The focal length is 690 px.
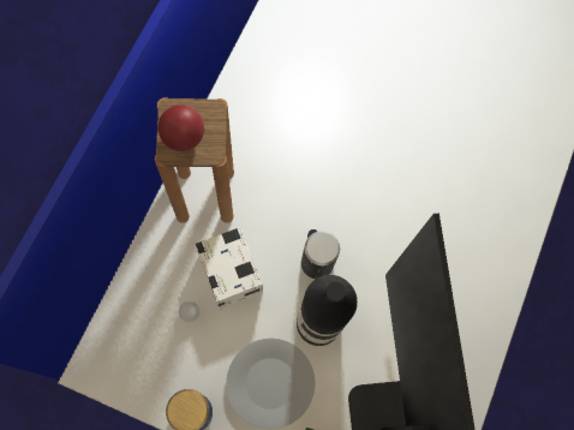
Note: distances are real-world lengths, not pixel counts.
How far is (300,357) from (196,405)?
0.747ft

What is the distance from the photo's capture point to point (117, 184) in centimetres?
149.2

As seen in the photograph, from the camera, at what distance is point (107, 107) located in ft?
4.23

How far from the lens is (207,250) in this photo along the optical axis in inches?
50.61

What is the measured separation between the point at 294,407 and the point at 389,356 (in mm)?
209

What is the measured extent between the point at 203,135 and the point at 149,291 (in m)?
0.38

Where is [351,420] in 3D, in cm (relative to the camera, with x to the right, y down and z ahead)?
(12.0, 38.5, 127.5)

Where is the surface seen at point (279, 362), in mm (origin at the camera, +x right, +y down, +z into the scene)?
(-15, 281, 1308)

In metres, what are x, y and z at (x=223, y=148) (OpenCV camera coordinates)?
(-0.102, -0.107, 1.113)

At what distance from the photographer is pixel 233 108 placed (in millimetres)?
1473

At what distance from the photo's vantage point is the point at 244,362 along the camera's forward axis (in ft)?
4.26

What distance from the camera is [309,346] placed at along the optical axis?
1.32 m

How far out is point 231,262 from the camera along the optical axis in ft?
4.20

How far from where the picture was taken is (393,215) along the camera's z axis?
4.635 ft

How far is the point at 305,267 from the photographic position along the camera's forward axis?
132.1cm

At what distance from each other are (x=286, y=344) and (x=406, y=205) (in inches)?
15.01
